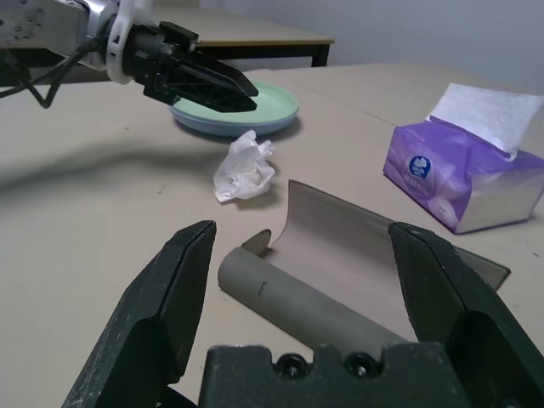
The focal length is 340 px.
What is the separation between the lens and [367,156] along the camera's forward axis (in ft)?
1.412

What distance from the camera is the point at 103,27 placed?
0.931 ft

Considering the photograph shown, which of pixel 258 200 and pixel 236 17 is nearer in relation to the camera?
pixel 258 200

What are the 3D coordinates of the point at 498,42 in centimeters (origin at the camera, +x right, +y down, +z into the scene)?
(82.2, -56.5, 118.1)

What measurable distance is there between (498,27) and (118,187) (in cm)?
141.3

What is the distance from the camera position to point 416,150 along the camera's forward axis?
335 millimetres

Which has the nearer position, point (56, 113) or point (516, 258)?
point (516, 258)

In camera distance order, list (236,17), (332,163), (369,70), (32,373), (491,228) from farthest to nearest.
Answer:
(236,17), (369,70), (332,163), (491,228), (32,373)

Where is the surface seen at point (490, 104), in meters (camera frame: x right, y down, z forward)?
(0.215, -0.094, 0.320)

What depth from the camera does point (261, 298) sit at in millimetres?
204

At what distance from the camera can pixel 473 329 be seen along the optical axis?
7.8 cm

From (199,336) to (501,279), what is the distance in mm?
181

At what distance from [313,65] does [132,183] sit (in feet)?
4.386

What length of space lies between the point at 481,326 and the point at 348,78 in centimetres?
81.7

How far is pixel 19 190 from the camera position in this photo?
11.59 inches

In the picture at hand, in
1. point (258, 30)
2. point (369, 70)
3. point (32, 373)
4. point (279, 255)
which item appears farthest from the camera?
point (258, 30)

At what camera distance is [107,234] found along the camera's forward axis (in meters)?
0.259

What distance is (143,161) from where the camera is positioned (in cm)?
36.3

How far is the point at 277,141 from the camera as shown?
444 mm

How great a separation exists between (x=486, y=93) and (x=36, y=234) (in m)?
0.422

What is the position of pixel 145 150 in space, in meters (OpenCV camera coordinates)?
(-0.142, -0.059, 0.387)

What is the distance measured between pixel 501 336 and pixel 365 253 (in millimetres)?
184

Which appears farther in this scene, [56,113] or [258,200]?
[56,113]
